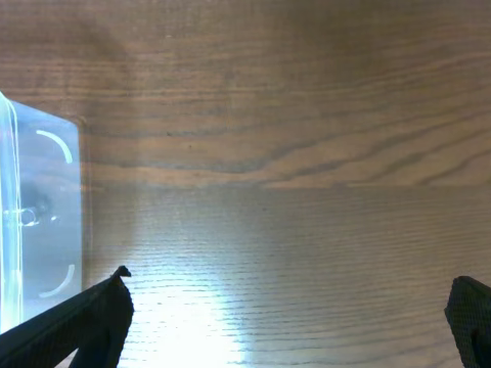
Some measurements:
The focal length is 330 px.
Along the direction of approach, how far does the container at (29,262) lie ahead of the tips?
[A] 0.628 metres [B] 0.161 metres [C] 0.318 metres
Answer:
[B]
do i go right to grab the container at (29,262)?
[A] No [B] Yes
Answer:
[A]
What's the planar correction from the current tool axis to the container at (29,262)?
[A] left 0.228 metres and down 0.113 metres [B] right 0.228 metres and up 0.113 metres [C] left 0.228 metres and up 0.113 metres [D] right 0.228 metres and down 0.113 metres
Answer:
[A]
